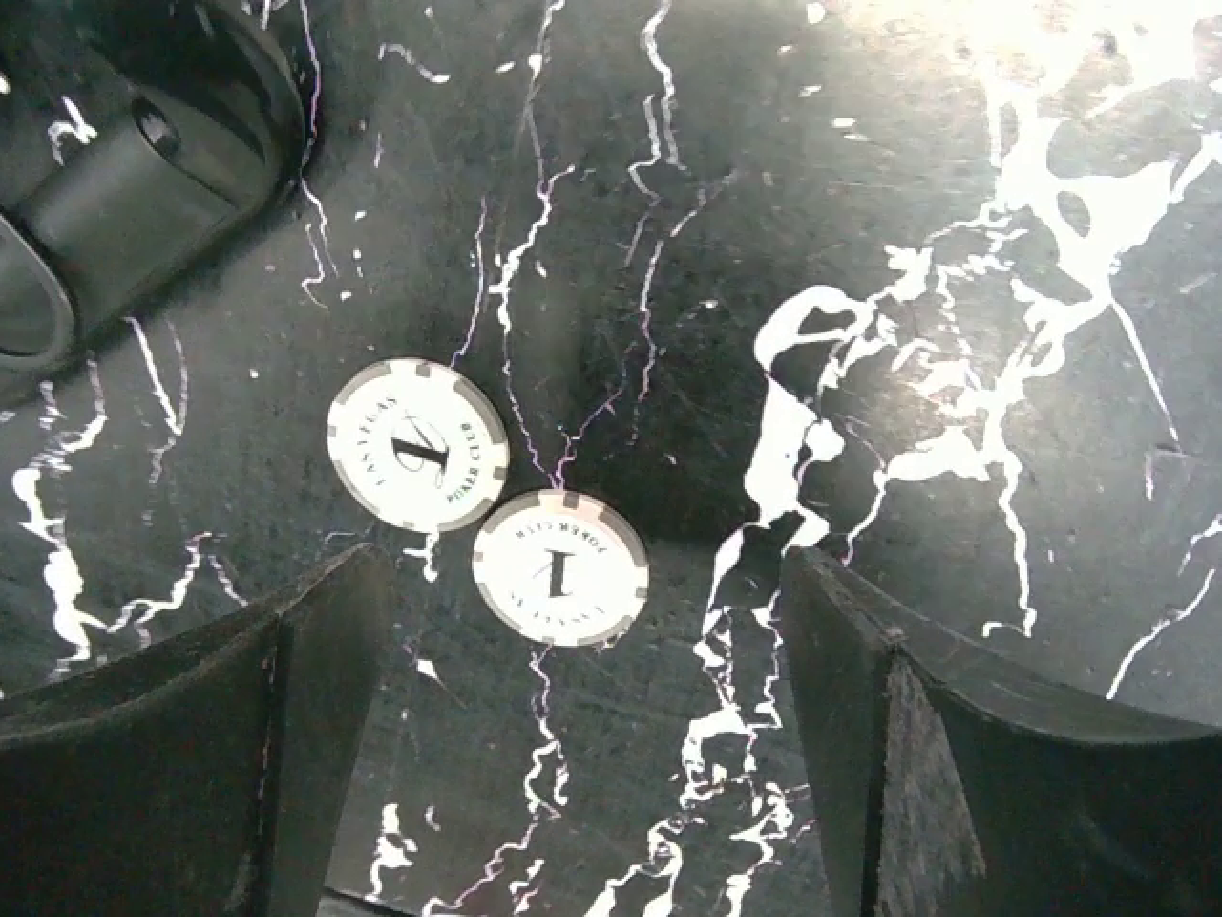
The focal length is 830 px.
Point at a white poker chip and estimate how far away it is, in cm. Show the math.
Location: (417, 440)
Opposite edges: (362, 371), (474, 520)
Apparent size = √((474 - 362)² + (520 - 371)²) = 186 px
Actual size ≈ 4.0 cm
Depth = focal length · actual size / apparent size = 830 · 4.0 / 186 = 17.8 cm
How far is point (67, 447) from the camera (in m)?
0.194
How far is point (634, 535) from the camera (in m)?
0.180
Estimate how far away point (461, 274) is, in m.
0.162
